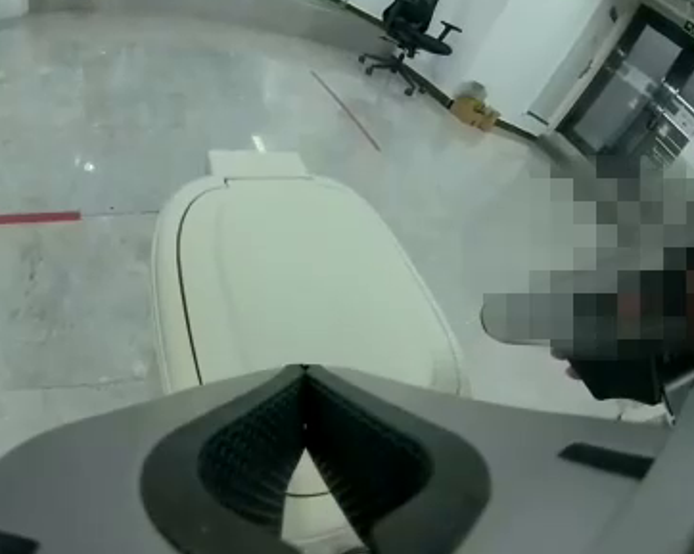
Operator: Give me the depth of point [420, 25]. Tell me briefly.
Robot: Close to 1.91 metres.
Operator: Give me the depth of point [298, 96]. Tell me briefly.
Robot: Close to 1.24 metres.
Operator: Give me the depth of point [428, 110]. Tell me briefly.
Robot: Close to 2.01 metres.
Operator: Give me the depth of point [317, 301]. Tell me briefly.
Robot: Close to 0.17 metres.
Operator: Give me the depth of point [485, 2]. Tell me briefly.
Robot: Close to 1.68 metres.
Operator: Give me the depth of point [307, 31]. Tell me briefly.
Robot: Close to 2.01 metres.
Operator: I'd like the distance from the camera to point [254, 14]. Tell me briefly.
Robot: It's about 1.70 metres away.
